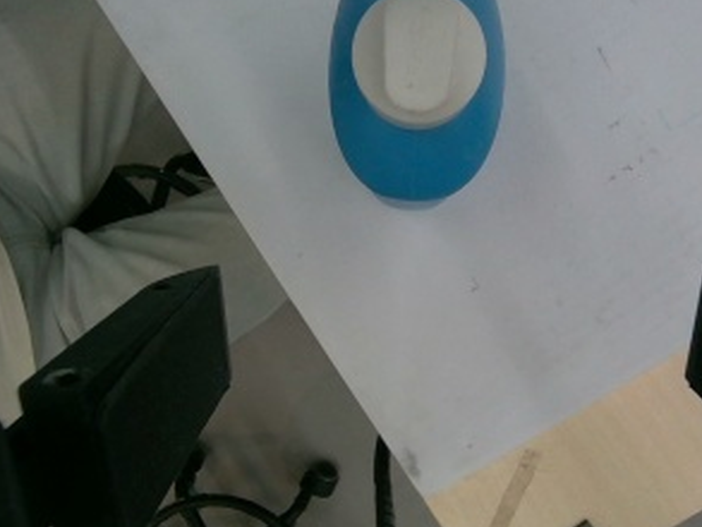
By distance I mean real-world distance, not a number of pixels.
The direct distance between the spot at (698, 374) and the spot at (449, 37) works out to 9 centimeters.
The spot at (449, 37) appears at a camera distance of 12 centimeters.
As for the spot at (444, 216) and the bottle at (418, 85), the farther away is the spot at (444, 216).
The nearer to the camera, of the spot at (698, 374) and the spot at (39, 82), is the spot at (698, 374).
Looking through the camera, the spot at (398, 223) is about 31 centimeters away.
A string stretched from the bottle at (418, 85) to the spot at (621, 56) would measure 24 centimeters.
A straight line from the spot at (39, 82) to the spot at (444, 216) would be 38 centimeters long.
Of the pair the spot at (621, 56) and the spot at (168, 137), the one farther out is the spot at (168, 137).
